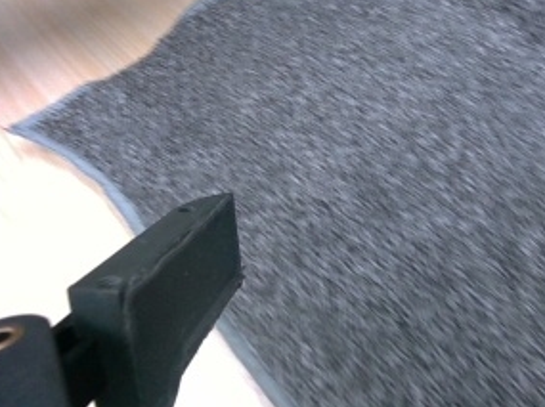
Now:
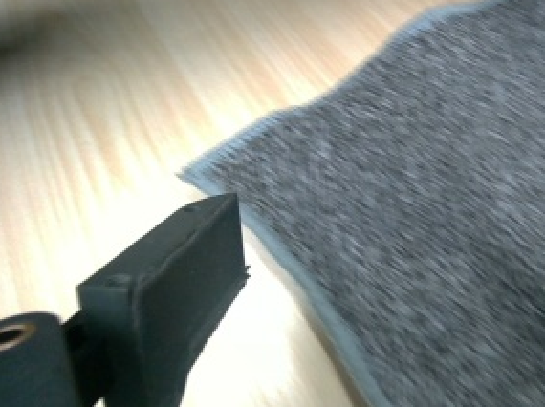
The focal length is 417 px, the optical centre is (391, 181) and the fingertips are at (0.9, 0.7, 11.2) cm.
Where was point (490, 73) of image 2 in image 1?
[252, 33]
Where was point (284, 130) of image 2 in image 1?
[93, 91]
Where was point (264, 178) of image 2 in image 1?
[80, 126]
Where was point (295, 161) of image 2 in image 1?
[101, 109]
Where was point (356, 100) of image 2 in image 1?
[148, 64]
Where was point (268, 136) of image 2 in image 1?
[81, 97]
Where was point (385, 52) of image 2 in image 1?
[172, 29]
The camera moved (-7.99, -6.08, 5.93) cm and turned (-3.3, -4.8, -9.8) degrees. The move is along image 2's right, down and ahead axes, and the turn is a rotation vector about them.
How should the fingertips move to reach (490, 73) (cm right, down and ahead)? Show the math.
Same point in image 1: (252, 33)
Lens distortion: small
Without the rotation = (252, 33) rotated by (3.3, 4.8, 9.8) degrees = (316, -10)
Parallax in x = 316 - 490 = -174 px
Pixels from centre = 316 - 391 = -75 px
Depth = (focal length × move right - pixels from centre × move ahead) / parallax = (417 × (-7.99) - (-75) × 5.93) / (-174) = (-3331.83 - (-444.75)) / (-174) = -2887.08 / (-174) = 16.6 cm
Right of the camera = (x - centre x) × depth / focal length = (490 - 391) × 16.6 / 417 = 3.9 cm
Down from the camera = (y - centre y) × depth / focal length = (73 - 181) × 16.6 / 417 = -4.3 cm
From the fingertips = (right, down, depth) - fingertips = (3.9, -4.3, 16.6) - (0.9, 0.7, 11.2) = (3.0, -5.0, 5.4) cm
Would the fingertips close on that exact spot? no
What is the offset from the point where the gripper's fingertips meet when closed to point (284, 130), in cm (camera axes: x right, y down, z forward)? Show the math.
Same point in image 1: (93, 91)
Lens distortion: small
Without the rotation = (93, 91) rotated by (3.3, 4.8, 9.8) degrees = (159, 26)
Parallax in x = 159 - 284 = -125 px
Pixels from centre = 159 - 391 = -232 px
Depth = (focal length × move right - pixels from centre × move ahead) / parallax = (417 × (-7.99) - (-232) × 5.93) / (-125) = (-3331.83 - (-1375.76)) / (-125) = -1956.07 / (-125) = 15.6 cm
Right of the camera = (x - centre x) × depth / focal length = (284 - 391) × 15.6 / 417 = -4.0 cm
Down from the camera = (y - centre y) × depth / focal length = (130 - 181) × 15.6 / 417 = -1.9 cm
From the fingertips = (right, down, depth) - fingertips = (-4.0, -1.9, 15.6) - (0.9, 0.7, 11.2) = (-4.9, -2.6, 4.4) cm
Would the fingertips close on that exact spot? no
